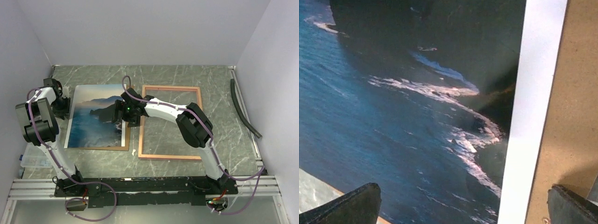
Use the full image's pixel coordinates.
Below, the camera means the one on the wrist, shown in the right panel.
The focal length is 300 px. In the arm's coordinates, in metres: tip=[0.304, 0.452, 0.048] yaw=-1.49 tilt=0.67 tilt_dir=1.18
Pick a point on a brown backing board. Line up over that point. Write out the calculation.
Brown backing board: at (591, 92)
Going straight down, the gripper lands at: (493, 163)
Gap right in the picture ~ 0.043 m
Gap up in the picture ~ 0.052 m
Picture right, in the arm's axes = (cos(yaw), sin(yaw)) = (cos(-1.49), sin(-1.49)) = (0.081, -0.997)
Picture up, in the arm's axes = (-sin(yaw), cos(yaw)) = (0.997, 0.081)
Move = gap right * picture right + gap up * picture up = 0.043 * (0.081, -0.997) + 0.052 * (0.997, 0.081) = (0.055, -0.039) m
New position = tip + move = (0.304, 0.452) + (0.055, -0.039) = (0.359, 0.413) m
Distance to move = sqrt(0.055**2 + (-0.039)**2) = 0.067 m
Lined up already (within 0.02 m)? 0.067 >= 0.02, so no
